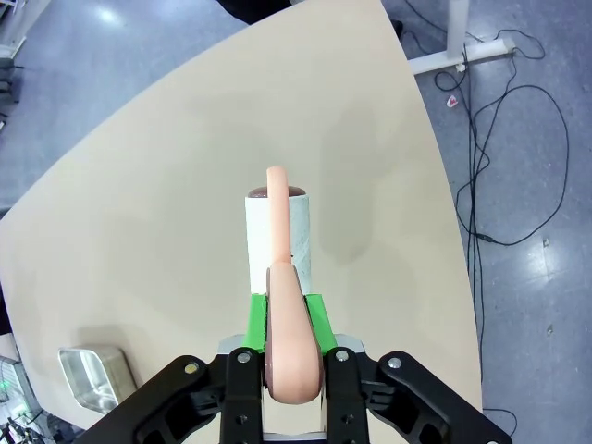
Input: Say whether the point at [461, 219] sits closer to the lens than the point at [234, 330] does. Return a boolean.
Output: false
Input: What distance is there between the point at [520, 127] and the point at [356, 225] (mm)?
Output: 1017 millimetres
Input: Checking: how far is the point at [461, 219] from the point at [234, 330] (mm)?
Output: 950 millimetres
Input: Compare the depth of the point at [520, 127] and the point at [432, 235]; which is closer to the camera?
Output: the point at [432, 235]
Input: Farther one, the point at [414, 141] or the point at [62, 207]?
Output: the point at [62, 207]
